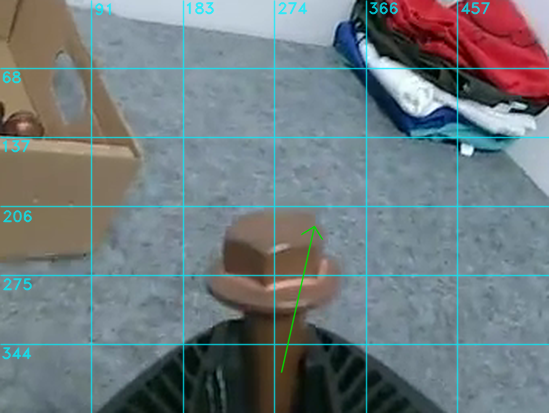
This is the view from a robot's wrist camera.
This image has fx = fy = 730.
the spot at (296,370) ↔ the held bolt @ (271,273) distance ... 17 mm
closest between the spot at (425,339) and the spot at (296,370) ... the spot at (296,370)
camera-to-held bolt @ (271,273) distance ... 111 mm
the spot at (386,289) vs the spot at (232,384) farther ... the spot at (386,289)
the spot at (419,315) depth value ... 385 mm
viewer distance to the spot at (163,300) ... 289 mm
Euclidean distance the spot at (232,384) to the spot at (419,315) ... 285 mm
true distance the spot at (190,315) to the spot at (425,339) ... 142 mm
